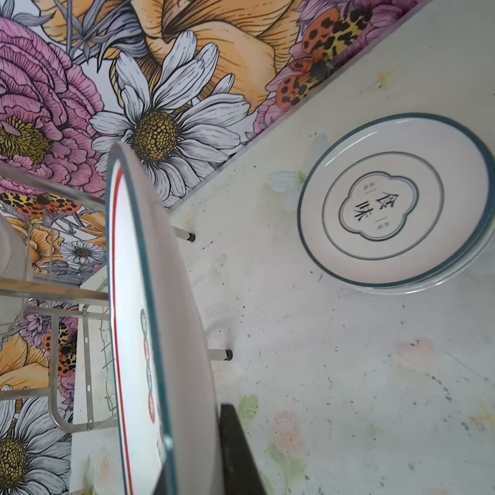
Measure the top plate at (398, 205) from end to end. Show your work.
True span: about 17.8 cm
Edge pixels: (338, 141), (457, 260)
Apparent span = sqrt((457 - 338)^2 + (260 - 141)^2) = 168 px
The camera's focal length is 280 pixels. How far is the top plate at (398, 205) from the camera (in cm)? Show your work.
Distance = focal length * true span / apparent span = 280 * 17.8 / 168 = 29.7 cm
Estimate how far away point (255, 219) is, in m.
0.460
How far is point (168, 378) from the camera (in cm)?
7.2
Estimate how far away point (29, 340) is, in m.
0.814
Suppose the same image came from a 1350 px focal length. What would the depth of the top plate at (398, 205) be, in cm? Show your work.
Distance = focal length * true span / apparent span = 1350 * 17.8 / 168 = 143.0 cm
